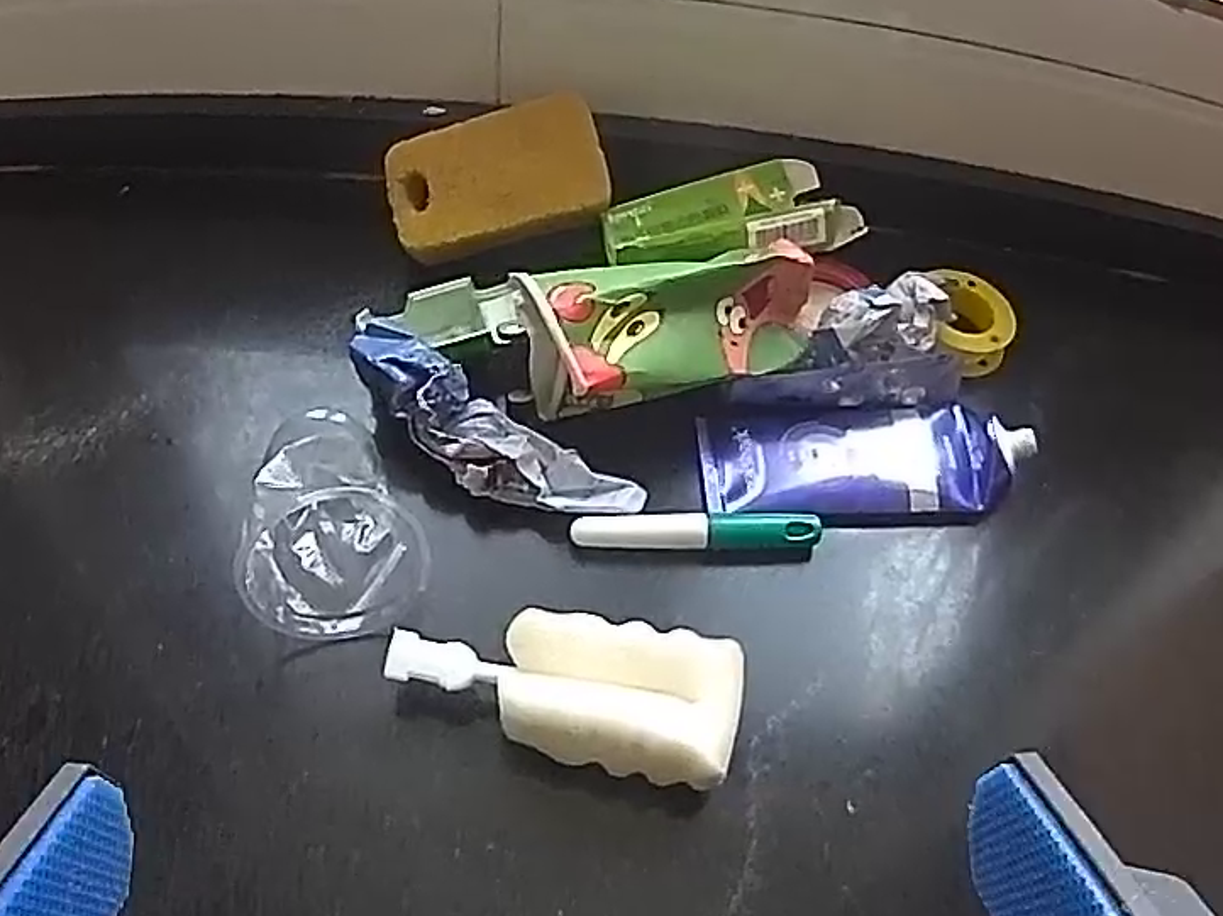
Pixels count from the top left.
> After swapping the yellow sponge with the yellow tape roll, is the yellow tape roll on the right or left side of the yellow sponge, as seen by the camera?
left
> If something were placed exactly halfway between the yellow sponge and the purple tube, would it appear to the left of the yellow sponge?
no
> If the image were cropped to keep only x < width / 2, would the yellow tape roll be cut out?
yes
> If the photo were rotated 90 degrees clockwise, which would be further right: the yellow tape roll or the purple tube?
the yellow tape roll
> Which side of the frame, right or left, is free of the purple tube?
left
